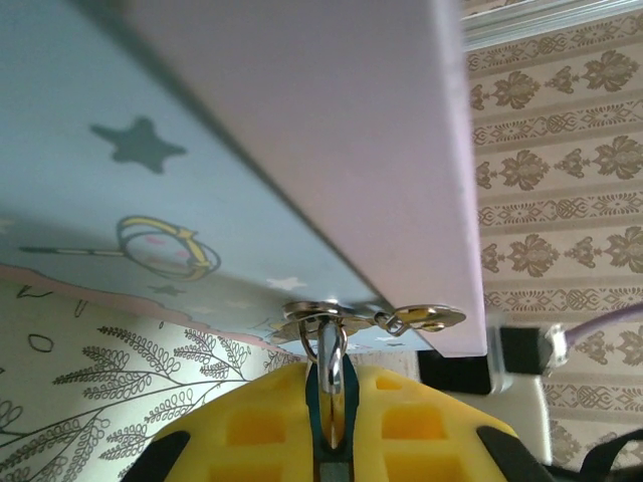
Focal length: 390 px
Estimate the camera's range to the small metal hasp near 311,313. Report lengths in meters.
0.082 meters
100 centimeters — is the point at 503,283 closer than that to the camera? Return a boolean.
true
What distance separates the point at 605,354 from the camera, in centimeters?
56.4 centimeters
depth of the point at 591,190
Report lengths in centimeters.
59.8 centimeters
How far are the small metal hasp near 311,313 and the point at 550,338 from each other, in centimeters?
15.4 centimeters
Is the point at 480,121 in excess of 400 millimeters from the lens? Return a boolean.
true
